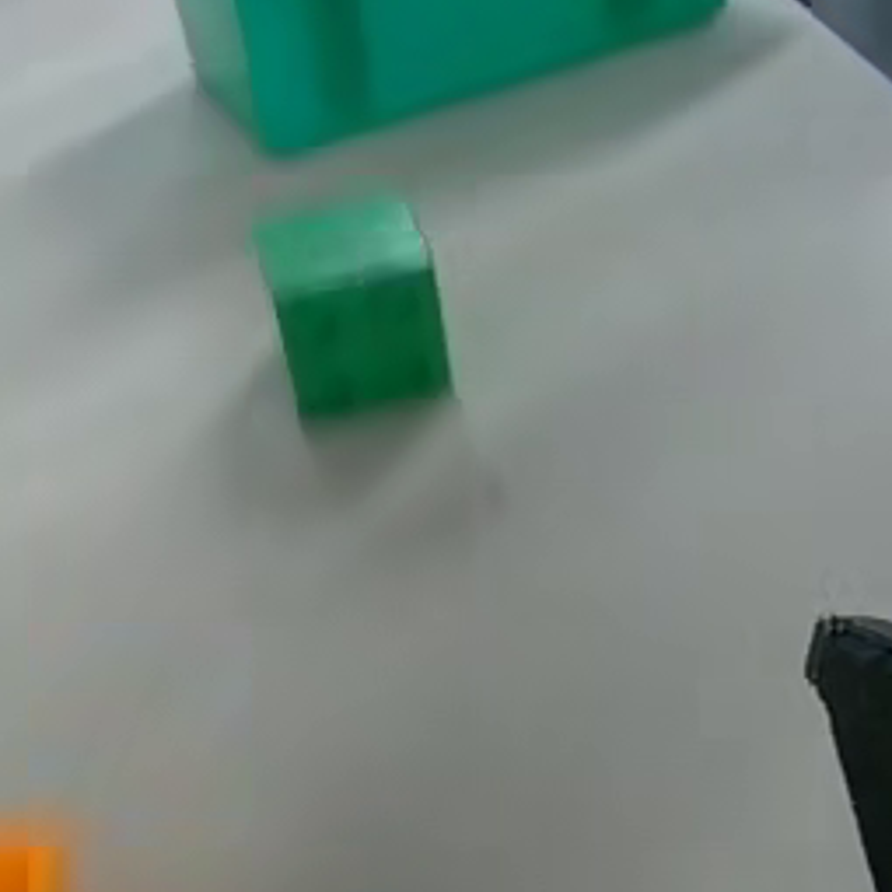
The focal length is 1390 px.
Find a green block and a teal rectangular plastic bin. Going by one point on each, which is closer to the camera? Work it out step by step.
Green block: at (348, 271), depth ≈ 27.3 cm
Teal rectangular plastic bin: at (334, 5), depth ≈ 37.3 cm
Comparison: 27.3 < 37.3
Closer: green block
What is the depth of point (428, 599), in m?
0.242
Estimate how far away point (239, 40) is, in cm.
38.4
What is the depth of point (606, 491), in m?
0.254
